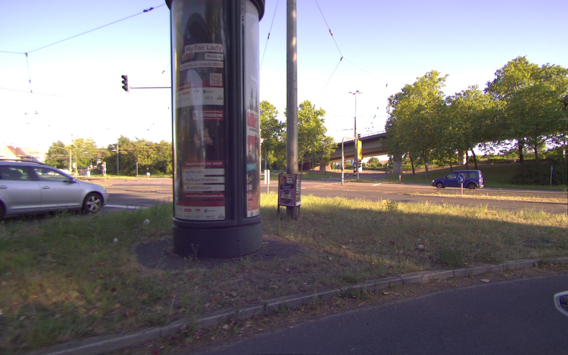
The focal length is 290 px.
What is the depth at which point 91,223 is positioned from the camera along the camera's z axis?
608 cm

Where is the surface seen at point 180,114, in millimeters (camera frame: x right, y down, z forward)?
(-1638, -968, 4515)

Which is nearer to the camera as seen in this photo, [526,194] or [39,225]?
[39,225]

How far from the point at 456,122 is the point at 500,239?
39998mm

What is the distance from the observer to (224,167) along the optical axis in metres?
4.45

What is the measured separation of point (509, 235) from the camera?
637cm

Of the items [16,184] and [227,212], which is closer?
[227,212]

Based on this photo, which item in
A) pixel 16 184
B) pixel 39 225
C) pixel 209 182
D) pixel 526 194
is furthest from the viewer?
pixel 526 194

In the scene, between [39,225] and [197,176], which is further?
[39,225]

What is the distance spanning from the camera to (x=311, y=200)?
10949 millimetres

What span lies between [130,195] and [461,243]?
1439 cm

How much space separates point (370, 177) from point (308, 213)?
3777 centimetres

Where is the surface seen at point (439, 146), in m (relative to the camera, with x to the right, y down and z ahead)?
(22.59, -4.74, 43.05)

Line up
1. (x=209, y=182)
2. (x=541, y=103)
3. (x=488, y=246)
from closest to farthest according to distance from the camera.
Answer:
(x=209, y=182)
(x=488, y=246)
(x=541, y=103)

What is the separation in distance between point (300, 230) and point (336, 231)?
2.65ft

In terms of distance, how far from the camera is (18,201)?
23.3 feet

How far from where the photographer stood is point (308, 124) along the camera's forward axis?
63.1m

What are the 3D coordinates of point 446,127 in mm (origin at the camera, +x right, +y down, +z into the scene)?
(22023, -6949, 40048)

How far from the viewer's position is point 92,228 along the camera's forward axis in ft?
18.8

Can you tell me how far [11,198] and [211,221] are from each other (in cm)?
598

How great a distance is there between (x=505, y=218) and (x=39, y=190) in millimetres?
13183

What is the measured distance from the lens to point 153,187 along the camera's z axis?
21.8 m

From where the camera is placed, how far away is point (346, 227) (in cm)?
682
